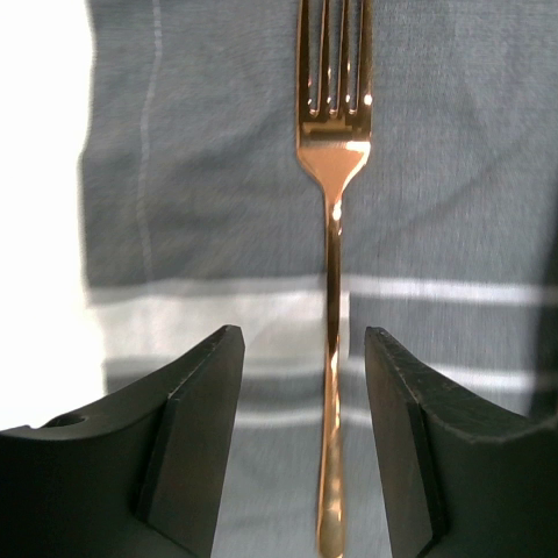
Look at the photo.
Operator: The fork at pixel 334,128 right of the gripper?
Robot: Yes.
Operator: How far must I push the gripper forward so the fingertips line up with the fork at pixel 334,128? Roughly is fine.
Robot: 4 centimetres.
